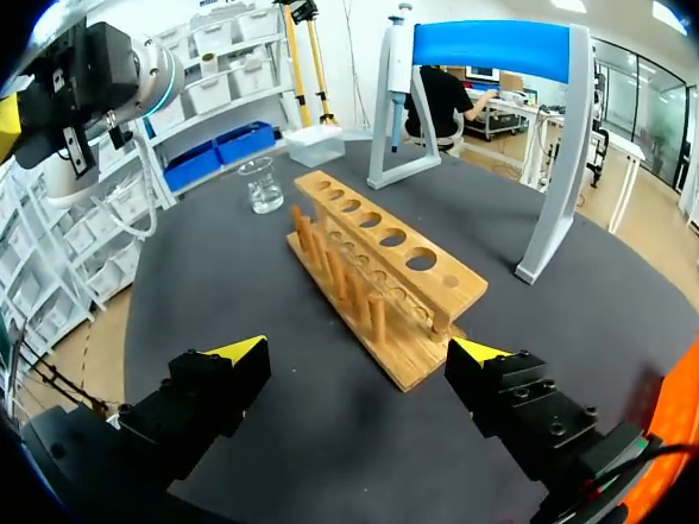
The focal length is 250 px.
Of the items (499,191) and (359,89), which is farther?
(359,89)

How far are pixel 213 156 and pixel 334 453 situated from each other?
5.804 feet

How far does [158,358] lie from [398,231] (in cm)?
30.7

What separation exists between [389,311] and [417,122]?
174.7 centimetres

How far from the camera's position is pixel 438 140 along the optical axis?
156.5cm

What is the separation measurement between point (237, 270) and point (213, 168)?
60.57 inches

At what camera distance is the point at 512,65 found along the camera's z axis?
5.93 inches

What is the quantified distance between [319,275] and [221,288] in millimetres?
139

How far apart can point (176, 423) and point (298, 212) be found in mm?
236

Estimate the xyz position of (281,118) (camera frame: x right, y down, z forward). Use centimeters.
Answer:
(-65.3, -133.4, 200.7)

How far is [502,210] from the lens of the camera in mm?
314

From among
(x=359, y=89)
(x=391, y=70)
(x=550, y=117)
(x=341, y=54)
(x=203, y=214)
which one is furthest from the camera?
(x=359, y=89)

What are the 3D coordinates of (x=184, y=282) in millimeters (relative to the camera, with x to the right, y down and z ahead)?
(-247, 32, 317)

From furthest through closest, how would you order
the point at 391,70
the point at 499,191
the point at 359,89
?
the point at 359,89, the point at 499,191, the point at 391,70

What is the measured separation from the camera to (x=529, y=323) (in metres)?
0.188

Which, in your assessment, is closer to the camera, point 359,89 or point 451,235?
point 451,235

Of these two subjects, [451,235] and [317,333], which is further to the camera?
[451,235]

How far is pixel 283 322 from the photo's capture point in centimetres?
24.4

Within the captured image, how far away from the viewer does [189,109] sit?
1257mm

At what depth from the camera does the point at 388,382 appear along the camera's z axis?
18.4 centimetres

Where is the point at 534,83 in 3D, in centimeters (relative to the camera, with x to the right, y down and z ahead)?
(387.1, -373.5, 315.2)

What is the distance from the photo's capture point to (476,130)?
8.773 ft

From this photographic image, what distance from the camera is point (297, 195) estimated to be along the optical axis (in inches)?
17.39
